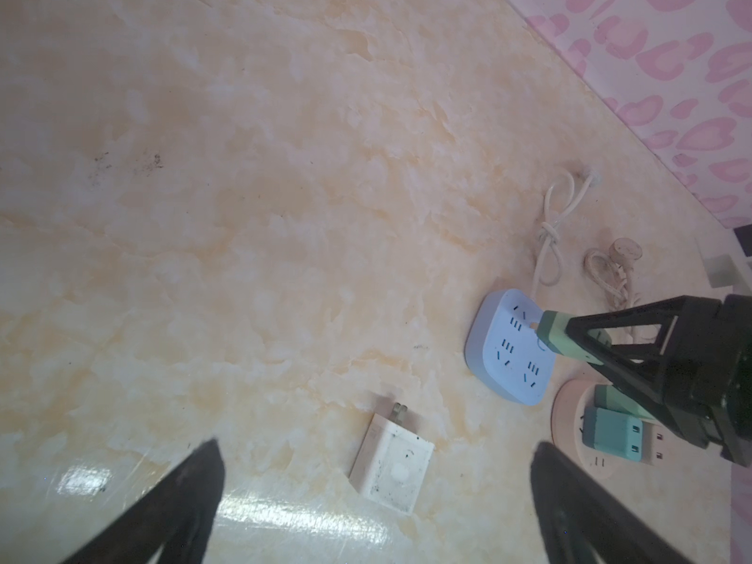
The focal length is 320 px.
Where does the strip lie, in mm, relative to the point between the gripper's closed fingertips? Use camera axes x forward, y right, z up.
Answer: [233, 139, -17]
